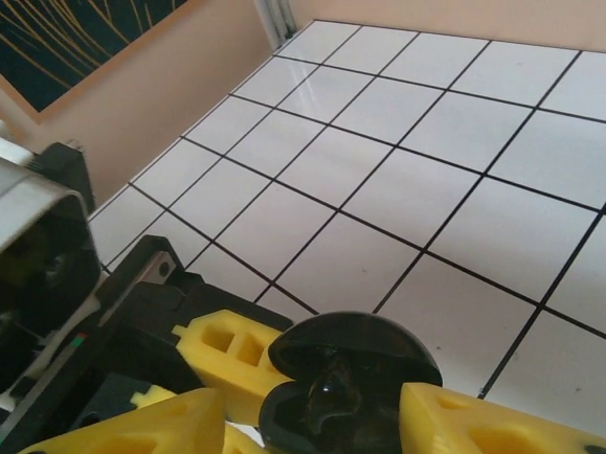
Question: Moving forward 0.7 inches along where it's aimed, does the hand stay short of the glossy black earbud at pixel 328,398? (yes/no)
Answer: No.

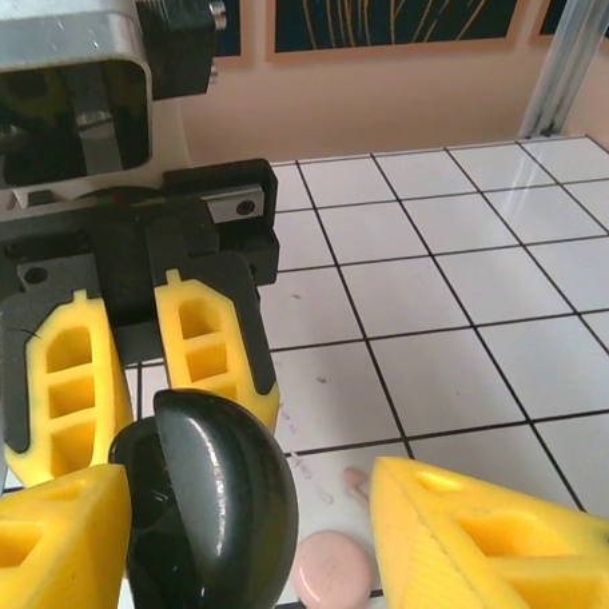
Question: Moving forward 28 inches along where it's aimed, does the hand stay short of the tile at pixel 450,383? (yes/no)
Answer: No.

